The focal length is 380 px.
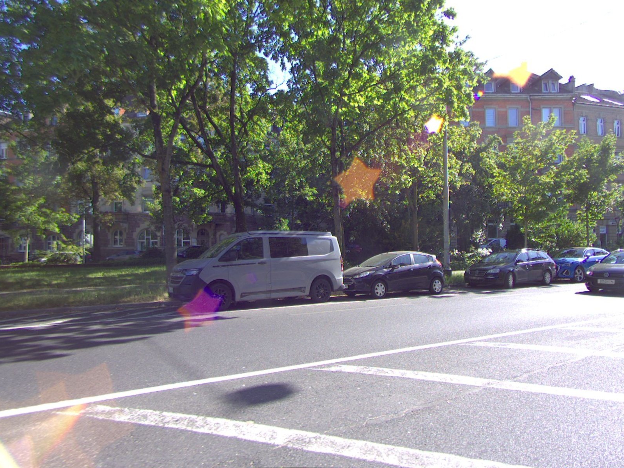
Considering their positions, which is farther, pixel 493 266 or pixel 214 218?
pixel 214 218

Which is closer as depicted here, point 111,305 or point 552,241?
point 111,305

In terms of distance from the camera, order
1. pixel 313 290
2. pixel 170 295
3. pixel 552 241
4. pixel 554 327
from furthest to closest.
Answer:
pixel 552 241 > pixel 313 290 > pixel 170 295 > pixel 554 327

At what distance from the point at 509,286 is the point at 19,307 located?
51.4ft

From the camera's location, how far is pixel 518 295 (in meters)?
11.7

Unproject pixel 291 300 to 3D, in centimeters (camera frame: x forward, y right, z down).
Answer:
(1114, -60, 185)

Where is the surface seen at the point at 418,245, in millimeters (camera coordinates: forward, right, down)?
(26435, 7223, 769)

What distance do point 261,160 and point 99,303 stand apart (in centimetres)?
1348

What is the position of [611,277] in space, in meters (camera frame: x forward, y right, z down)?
(13.23, 10.01, 1.40)

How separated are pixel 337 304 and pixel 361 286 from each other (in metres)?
2.29

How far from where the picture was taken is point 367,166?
20.1m

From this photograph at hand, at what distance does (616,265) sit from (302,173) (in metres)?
15.5

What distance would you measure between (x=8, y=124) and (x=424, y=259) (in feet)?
59.4

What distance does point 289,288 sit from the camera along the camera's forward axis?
10.5 metres

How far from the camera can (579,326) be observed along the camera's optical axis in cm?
703

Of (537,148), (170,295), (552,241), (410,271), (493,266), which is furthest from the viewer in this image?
(552,241)

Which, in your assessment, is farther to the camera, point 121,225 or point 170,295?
point 121,225

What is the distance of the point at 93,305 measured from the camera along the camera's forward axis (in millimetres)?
9936

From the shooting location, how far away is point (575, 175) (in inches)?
735

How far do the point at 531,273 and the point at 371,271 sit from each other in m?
8.17

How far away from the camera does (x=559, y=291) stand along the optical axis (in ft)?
42.1

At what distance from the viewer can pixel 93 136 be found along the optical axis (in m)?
17.8

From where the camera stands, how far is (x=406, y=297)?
1141cm
